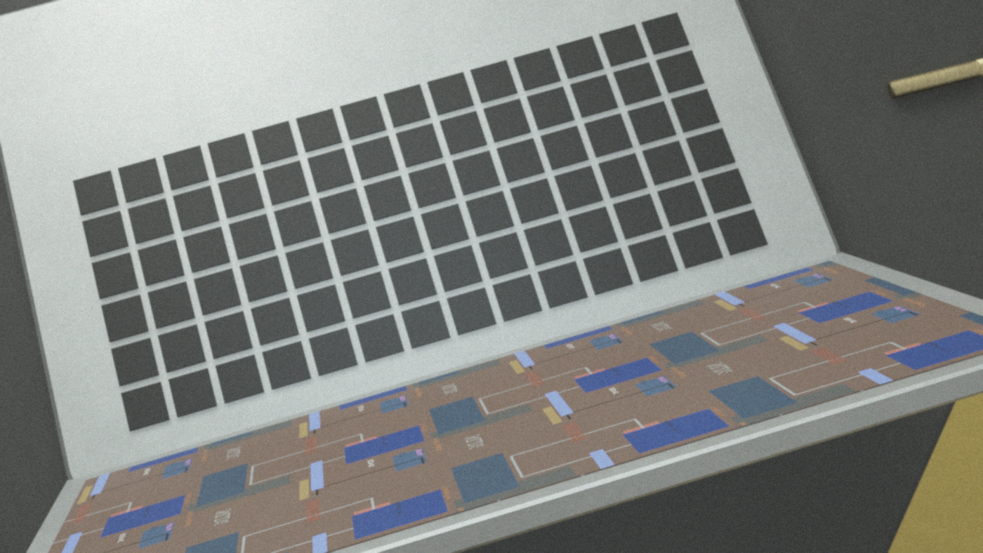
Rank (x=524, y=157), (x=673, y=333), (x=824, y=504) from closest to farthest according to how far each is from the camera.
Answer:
(x=673, y=333), (x=824, y=504), (x=524, y=157)

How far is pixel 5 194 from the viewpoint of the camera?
25.66 inches

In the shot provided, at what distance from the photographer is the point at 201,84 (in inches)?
25.76

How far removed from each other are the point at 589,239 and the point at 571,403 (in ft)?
0.440

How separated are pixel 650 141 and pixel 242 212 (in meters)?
0.170

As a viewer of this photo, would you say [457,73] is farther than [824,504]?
Yes

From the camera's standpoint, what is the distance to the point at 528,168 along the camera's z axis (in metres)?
0.637

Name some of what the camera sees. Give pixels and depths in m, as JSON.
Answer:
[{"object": "laptop", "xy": [429, 269], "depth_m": 0.622}]

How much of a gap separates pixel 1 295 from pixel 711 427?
331 millimetres

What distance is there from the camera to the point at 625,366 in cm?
53.4

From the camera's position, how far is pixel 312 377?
0.609m

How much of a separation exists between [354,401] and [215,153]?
125 millimetres

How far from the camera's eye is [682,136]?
641 millimetres

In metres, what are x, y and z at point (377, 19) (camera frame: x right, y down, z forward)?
(-0.049, -0.110, 0.663)

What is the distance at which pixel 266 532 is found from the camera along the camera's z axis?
0.455 meters

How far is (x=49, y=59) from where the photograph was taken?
2.165 ft

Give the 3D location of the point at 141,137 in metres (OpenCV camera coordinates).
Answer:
(-0.146, -0.058, 0.646)
